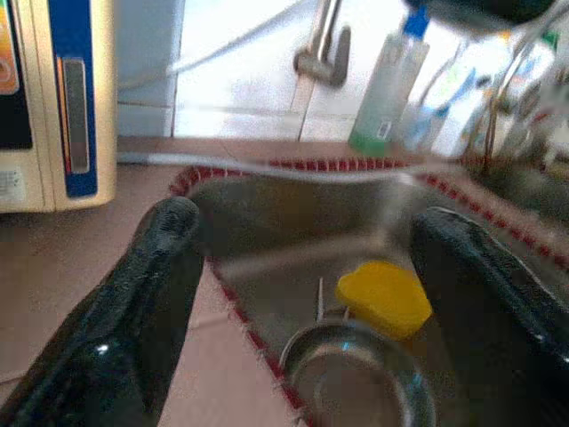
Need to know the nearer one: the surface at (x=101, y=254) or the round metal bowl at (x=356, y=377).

The surface at (x=101, y=254).

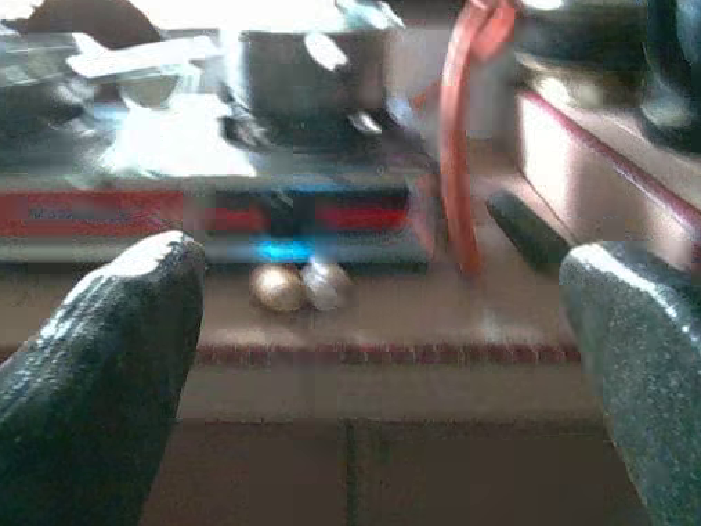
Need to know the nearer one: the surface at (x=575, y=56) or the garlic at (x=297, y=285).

The garlic at (x=297, y=285).

